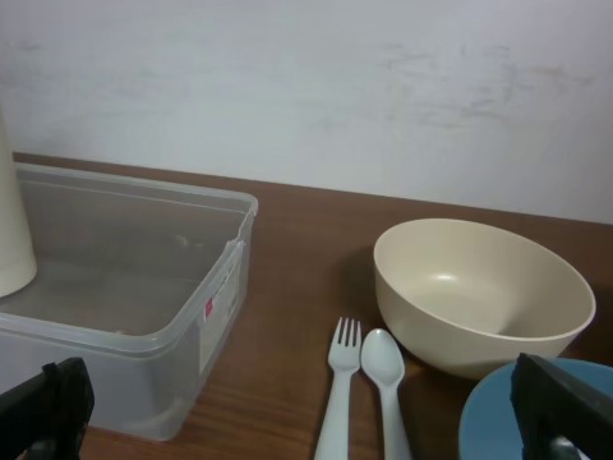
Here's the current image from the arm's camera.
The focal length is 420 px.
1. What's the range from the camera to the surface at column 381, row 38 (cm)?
52.6 cm.
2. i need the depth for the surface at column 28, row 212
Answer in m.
0.385 m.
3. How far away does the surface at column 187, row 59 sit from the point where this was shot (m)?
0.575 m.
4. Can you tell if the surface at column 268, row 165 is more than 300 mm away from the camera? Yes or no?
Yes.
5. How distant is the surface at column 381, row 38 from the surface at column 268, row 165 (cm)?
23.5 cm.
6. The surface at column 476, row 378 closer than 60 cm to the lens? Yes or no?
Yes.
